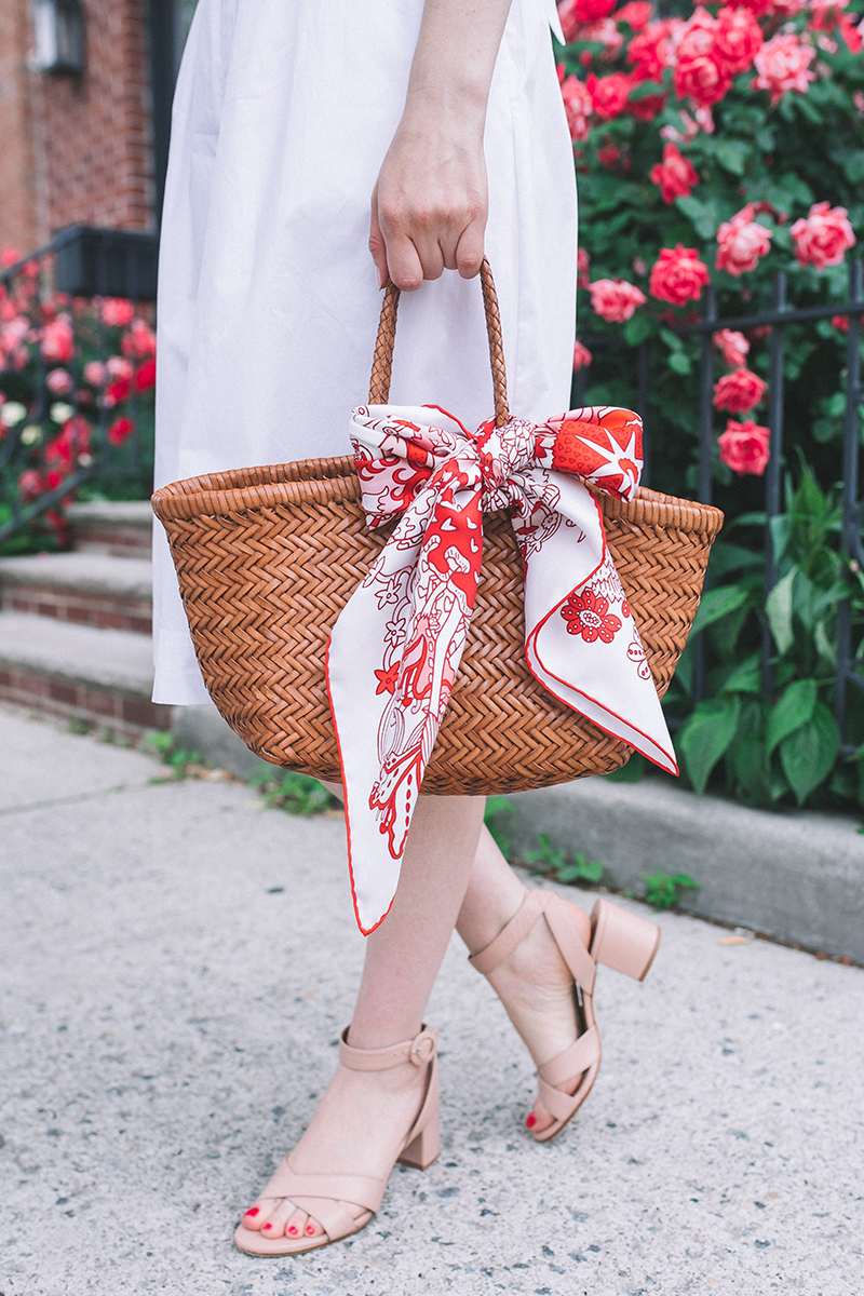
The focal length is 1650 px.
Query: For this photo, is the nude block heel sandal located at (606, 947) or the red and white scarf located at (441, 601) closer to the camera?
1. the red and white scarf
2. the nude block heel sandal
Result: 1
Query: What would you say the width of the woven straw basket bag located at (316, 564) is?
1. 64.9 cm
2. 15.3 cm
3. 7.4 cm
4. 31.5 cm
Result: 4
